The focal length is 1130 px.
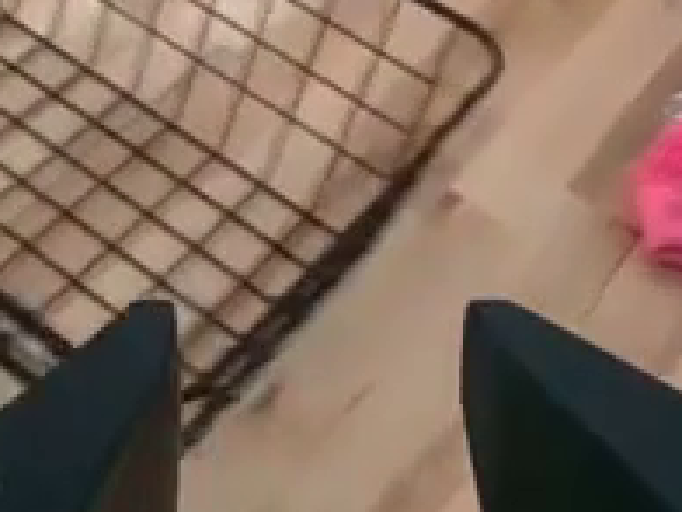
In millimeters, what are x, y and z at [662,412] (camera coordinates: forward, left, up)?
(84, -22, -11)

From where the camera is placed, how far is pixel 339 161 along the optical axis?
570 mm

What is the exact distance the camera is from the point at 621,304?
1.807 feet

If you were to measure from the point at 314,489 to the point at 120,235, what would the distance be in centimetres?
14.6

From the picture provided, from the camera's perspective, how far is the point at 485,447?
102mm

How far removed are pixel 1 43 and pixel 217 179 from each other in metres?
0.142

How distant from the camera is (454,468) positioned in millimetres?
483

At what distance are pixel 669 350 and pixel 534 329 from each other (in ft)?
1.506

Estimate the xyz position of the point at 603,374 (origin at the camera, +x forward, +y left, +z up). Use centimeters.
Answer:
(9.1, -2.0, -0.9)

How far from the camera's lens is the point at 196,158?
553mm

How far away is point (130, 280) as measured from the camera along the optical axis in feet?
1.653

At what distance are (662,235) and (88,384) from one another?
501mm

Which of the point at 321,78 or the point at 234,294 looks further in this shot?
the point at 321,78

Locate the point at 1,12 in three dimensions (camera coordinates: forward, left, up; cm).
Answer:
(58.7, 18.4, 13.1)

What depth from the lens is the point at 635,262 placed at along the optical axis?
567 mm

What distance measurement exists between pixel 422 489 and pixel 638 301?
0.151 m

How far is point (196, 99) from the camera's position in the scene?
0.576 metres

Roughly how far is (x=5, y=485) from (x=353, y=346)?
441 millimetres

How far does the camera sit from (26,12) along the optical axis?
59.1 cm
